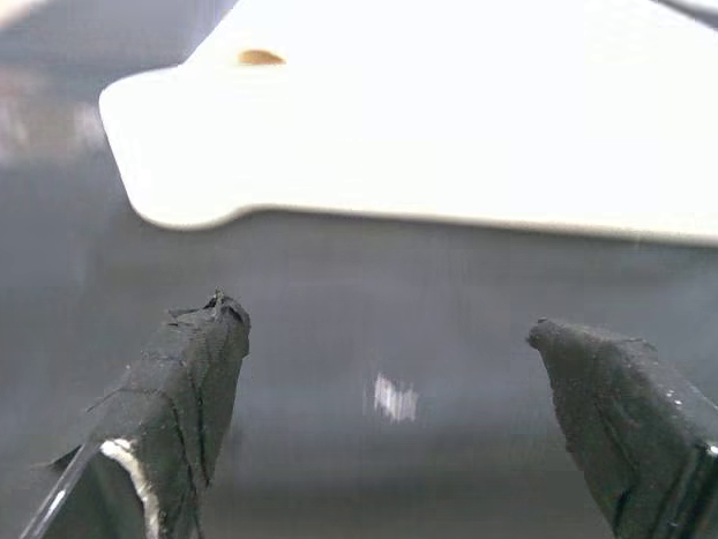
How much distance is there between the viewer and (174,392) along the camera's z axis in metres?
0.068

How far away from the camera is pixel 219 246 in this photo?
0.207m

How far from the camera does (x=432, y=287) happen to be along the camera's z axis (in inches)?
7.83

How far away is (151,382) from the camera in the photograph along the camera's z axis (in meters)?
0.068

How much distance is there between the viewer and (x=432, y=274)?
204mm

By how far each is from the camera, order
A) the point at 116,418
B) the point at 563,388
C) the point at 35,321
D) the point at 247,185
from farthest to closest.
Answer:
the point at 247,185 > the point at 35,321 > the point at 563,388 > the point at 116,418

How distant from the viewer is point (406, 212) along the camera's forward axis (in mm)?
228

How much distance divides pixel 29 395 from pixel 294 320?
88 millimetres

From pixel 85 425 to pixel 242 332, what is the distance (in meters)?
0.039

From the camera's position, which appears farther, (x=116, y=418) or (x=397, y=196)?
(x=397, y=196)

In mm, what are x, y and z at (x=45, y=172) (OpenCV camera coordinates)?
(-154, -48, 233)

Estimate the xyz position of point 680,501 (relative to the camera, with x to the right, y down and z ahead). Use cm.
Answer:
(4.3, 3.1, 6.3)

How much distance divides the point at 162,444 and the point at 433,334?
13.0cm

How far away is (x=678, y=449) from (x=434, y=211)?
0.572ft

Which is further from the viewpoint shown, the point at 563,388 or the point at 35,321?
the point at 35,321

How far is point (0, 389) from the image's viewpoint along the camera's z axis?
152 mm

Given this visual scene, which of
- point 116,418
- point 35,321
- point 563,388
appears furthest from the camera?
point 35,321

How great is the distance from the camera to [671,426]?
0.064m

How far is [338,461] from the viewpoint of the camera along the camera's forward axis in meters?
0.146

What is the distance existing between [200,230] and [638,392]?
0.185 m

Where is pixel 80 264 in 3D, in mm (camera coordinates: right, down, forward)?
(-114, -2, 194)

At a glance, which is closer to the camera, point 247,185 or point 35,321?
point 35,321

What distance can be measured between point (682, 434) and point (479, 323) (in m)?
0.124
